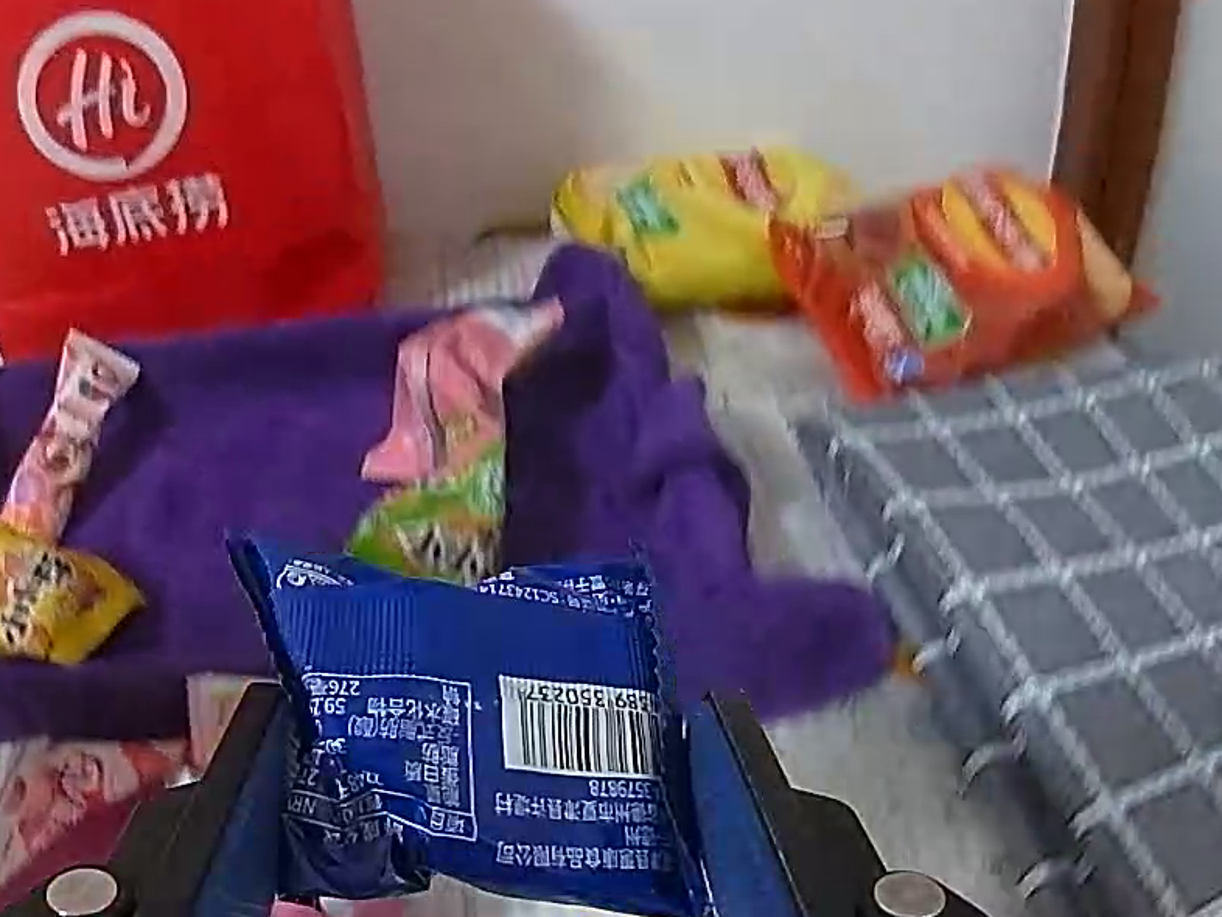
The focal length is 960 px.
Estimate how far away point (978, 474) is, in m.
0.319
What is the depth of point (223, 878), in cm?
8.1
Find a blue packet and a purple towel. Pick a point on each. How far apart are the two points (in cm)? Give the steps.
Blue packet: pixel (490, 737), depth: about 10.8 cm
Purple towel: pixel (247, 428), depth: about 42.5 cm
Gap in the image plane: about 12.2 cm
Depth gap = 42.5 - 10.8 = 31.7 cm
Distance = sqrt(gap in the image plane^2 + depth gap^2) = sqrt(12.2^2 + 31.7^2) = 34.0 cm
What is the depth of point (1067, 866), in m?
0.209
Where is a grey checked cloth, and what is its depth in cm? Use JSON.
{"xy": [1112, 555], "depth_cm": 28.3}
